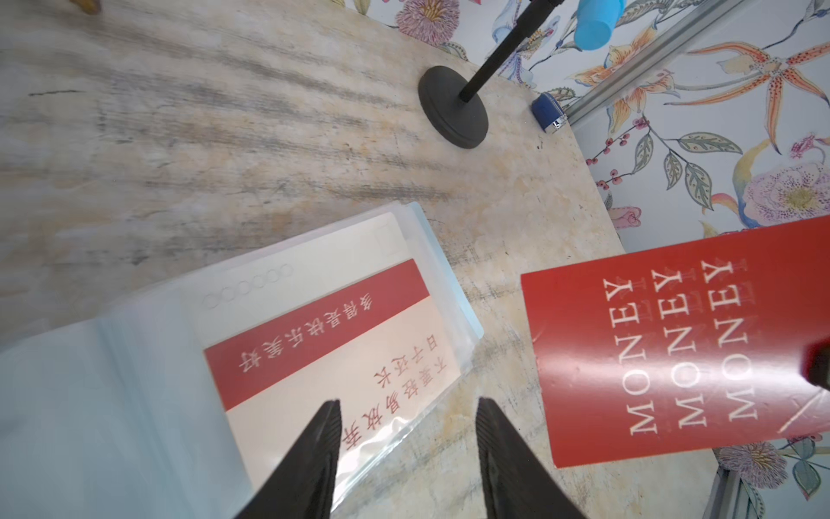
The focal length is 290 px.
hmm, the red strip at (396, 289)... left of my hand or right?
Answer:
Hmm, left.
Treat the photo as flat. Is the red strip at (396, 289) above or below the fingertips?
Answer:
The red strip at (396, 289) appears above the fingertips in the photo.
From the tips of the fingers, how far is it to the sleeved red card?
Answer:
roughly 12.6 cm
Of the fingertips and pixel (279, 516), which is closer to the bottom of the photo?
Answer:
Pixel (279, 516) is nearer the bottom of the photo than the fingertips.
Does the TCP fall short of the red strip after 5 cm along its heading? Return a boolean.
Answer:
True
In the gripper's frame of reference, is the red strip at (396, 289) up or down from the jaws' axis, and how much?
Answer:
It's 3.0 cm down in the gripper's frame.
